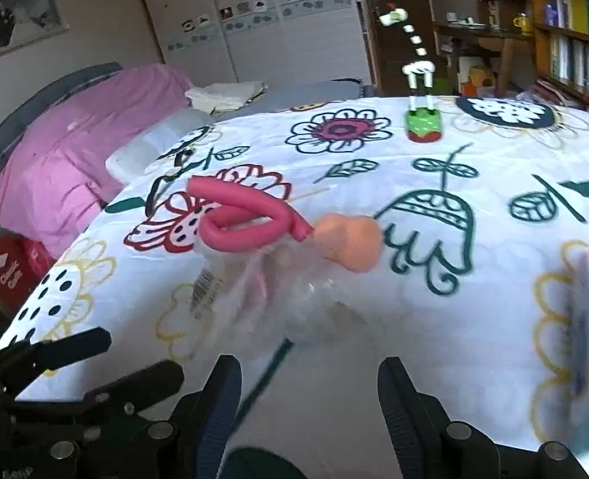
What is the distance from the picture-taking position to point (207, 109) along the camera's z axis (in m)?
2.239

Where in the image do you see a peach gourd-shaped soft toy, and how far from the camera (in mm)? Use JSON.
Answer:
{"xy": [351, 243], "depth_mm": 225}

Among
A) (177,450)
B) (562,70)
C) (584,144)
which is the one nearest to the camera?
(177,450)

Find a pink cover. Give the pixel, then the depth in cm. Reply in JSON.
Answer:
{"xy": [82, 146], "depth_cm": 132.4}

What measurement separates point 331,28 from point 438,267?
11.786 ft

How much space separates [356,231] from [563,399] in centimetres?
16.9

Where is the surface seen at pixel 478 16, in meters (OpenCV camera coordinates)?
(1.339, -1.720, 1.915)

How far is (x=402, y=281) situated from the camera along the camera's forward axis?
227 millimetres

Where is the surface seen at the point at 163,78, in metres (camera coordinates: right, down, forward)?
(-0.949, -1.187, 2.197)

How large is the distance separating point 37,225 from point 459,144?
1.685 meters

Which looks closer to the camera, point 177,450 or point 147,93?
point 177,450

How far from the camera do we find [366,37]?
121.44 inches

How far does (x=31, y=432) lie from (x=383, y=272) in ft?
0.751

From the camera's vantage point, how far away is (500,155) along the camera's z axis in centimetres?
32.4

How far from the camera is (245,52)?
3.375 metres

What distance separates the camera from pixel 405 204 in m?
0.293

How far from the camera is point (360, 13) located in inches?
114.82

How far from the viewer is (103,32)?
2.577 metres

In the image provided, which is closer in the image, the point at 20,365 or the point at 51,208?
the point at 20,365
